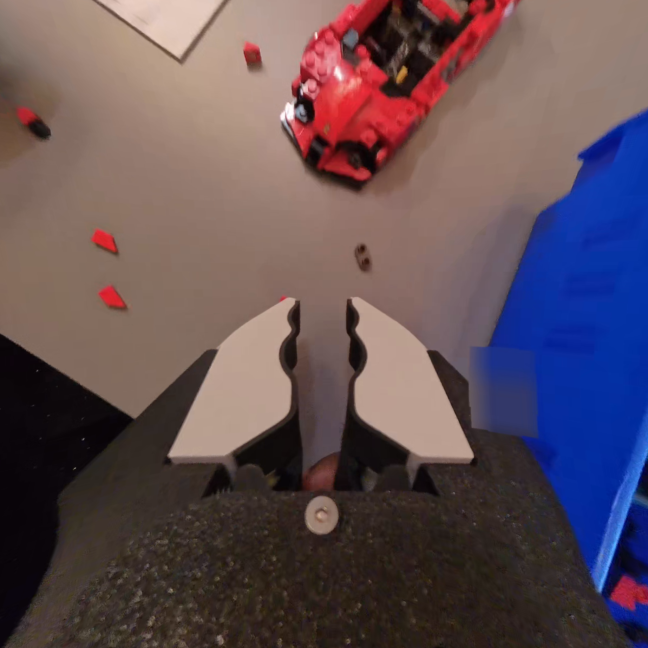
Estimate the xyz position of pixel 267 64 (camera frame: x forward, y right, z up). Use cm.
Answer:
(17.0, -3.4, 15.8)

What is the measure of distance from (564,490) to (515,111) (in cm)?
21.0

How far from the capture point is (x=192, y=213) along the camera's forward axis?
0.170m

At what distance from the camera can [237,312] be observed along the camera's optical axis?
0.172 metres

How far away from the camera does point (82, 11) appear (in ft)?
0.544

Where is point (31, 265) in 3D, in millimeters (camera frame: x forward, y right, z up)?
(168, -172, 35)

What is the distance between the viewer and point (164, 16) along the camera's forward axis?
0.547 ft

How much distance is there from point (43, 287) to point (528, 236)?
29.6 cm

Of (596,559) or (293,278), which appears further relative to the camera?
(293,278)

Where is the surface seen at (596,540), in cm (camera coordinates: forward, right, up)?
(7.6, 7.3, -5.7)

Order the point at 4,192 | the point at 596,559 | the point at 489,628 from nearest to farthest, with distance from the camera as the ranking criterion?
the point at 489,628 → the point at 596,559 → the point at 4,192

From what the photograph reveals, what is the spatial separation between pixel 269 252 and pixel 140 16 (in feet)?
0.520

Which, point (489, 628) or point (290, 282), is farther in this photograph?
point (290, 282)

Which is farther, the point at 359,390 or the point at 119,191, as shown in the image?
the point at 119,191

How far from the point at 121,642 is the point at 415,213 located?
19.4 cm

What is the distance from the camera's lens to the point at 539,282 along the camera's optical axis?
14.5cm

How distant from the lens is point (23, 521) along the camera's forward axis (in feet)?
0.655

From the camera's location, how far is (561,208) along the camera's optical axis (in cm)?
15.1

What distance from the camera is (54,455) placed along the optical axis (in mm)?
210

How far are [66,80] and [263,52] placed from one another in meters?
0.117

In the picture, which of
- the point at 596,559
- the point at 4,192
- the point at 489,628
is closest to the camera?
the point at 489,628

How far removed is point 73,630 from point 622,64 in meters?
0.334

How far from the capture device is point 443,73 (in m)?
0.153
